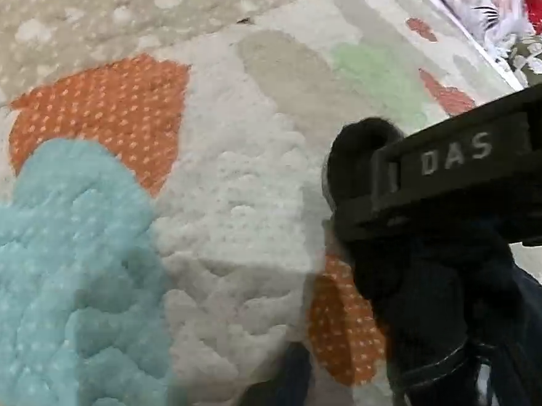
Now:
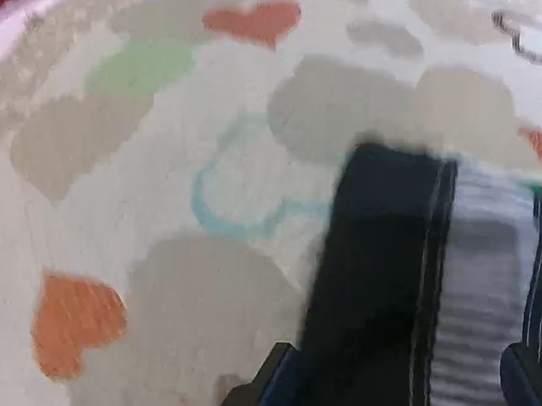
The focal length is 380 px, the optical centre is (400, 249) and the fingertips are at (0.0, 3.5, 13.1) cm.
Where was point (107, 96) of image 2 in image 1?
[357, 86]
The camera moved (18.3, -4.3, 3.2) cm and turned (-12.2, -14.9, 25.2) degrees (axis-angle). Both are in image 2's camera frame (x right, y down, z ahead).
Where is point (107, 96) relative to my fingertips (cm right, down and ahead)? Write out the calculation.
Same point in image 1: (357, 86)
Lens distortion: too large to triangulate
Estimated depth ≈ 19.5 cm
Right of the camera ≈ -21.0 cm
Down from the camera ≈ -11.0 cm
Offset = (right, down, depth) − fingertips = (-21.0, -11.0, 19.5) − (0.0, 3.5, 13.1) = (-21.0, -14.5, 6.4) cm
Between the fingers? no
